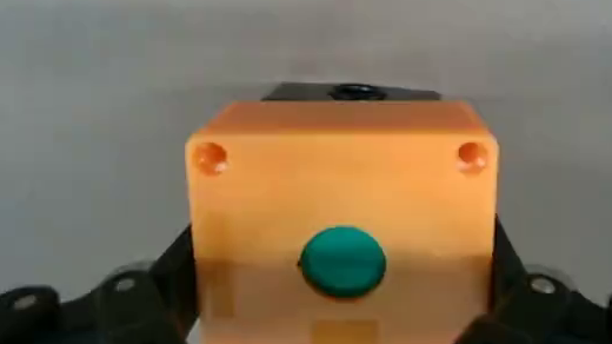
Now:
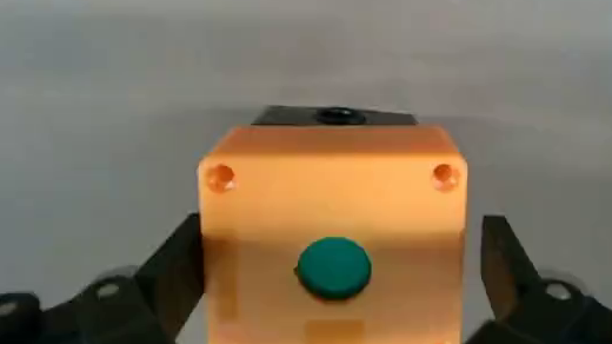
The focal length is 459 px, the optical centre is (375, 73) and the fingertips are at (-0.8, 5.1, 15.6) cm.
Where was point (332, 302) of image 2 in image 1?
[342, 300]
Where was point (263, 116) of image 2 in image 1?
[272, 92]
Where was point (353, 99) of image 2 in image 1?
[372, 76]
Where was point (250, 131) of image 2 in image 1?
[248, 106]
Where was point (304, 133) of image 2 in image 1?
[310, 108]
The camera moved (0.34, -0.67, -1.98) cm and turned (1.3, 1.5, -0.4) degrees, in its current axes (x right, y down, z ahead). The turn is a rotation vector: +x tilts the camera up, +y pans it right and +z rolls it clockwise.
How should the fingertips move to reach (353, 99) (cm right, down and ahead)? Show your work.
Same point in image 1: (372, 76)
Lens distortion: small
Corrected for the turn = (372, 76) rotated by (-1.3, -1.5, 0.4) degrees = (360, 86)
Parallax in y = 86 - 99 = -13 px
Pixels from centre = 86 - 73 = 13 px
Depth = (focal length * move down - pixels from centre * move ahead) / parallax = (459 * (-0.67) - 13 * (-1.98)) / (-13) = (-307.53 - (-25.74)) / (-13) = -281.79 / (-13) = 21.7 cm
Right of the camera = (x - centre x) * depth / focal length = (353 - 375) * 21.7 / 459 = -1.0 cm
Down from the camera = (y - centre y) * depth / focal length = (99 - 73) * 21.7 / 459 = 1.2 cm
From the fingertips = (right, down, depth) - fingertips = (-1.0, 1.2, 21.7) - (-0.8, 5.1, 15.6) = (-0.2, -3.9, 6.1) cm
Between the fingers? no
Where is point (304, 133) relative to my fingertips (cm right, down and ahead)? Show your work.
Same point in image 1: (310, 108)
Lens distortion: small
Corrected for the turn = (310, 108) rotated by (-1.3, -1.5, 0.4) degrees = (297, 118)
Parallax in y = 118 - 133 = -15 px
Pixels from centre = 118 - 73 = 45 px
Depth = (focal length * move down - pixels from centre * move ahead) / parallax = (459 * (-0.67) - 45 * (-1.98)) / (-15) = (-307.53 - (-89.1)) / (-15) = -218.43 / (-15) = 14.6 cm
Right of the camera = (x - centre x) * depth / focal length = (304 - 375) * 14.6 / 459 = -2.3 cm
Down from the camera = (y - centre y) * depth / focal length = (133 - 73) * 14.6 / 459 = 1.9 cm
From the fingertips = (right, down, depth) - fingertips = (-2.3, 1.9, 14.6) - (-0.8, 5.1, 15.6) = (-1.5, -3.2, -1.0) cm
Between the fingers? no
